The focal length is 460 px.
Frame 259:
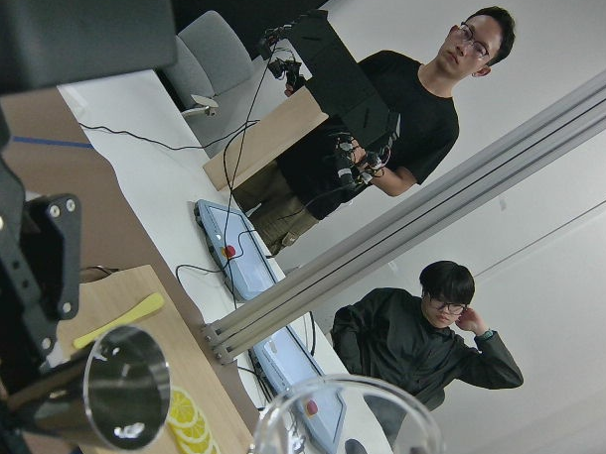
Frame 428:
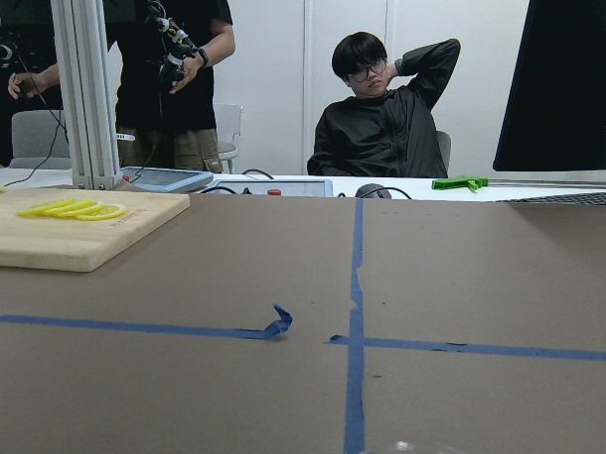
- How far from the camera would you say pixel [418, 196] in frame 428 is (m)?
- 1.13 m
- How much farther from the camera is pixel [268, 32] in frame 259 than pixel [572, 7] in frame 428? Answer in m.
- 0.77 m
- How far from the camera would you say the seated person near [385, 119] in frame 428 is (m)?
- 1.75 m
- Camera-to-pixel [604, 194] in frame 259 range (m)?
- 2.29 m
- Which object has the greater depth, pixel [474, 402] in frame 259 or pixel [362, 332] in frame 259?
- pixel [474, 402] in frame 259
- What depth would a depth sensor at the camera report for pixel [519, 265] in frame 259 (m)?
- 2.43 m
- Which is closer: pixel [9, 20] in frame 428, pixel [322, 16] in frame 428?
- pixel [9, 20] in frame 428
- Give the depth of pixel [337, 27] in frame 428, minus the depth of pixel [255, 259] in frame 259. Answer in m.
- 1.14 m
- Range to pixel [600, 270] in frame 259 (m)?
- 2.34 m
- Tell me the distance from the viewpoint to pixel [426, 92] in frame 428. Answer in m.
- 1.82 m
